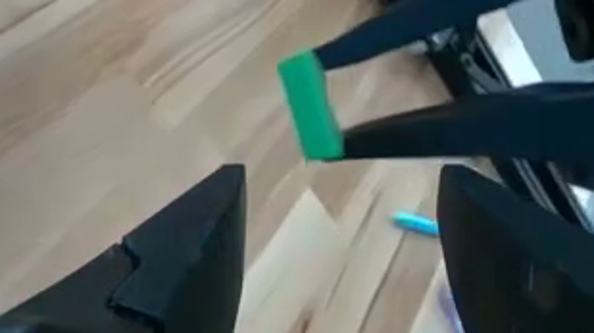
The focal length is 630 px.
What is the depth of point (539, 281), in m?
0.073
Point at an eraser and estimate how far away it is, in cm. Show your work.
Position in the image: (308, 106)
Edges: (296, 55), (326, 160)
Size in the image = √((326 - 296)² + (160 - 55)²) = 109 px
Real size ≈ 2.3 cm
Depth = focal length × real size / size in the image = 630 × 2.3 / 109 = 13.3 cm
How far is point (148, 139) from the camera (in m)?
0.330
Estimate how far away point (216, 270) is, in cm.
8.0
